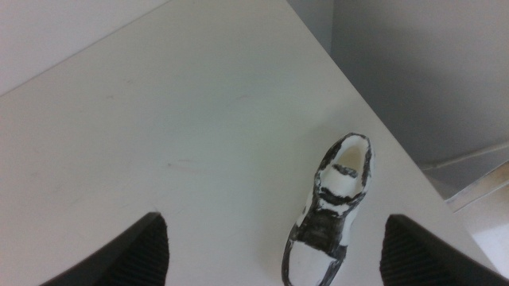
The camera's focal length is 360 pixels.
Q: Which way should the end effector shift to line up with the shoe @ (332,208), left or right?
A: right
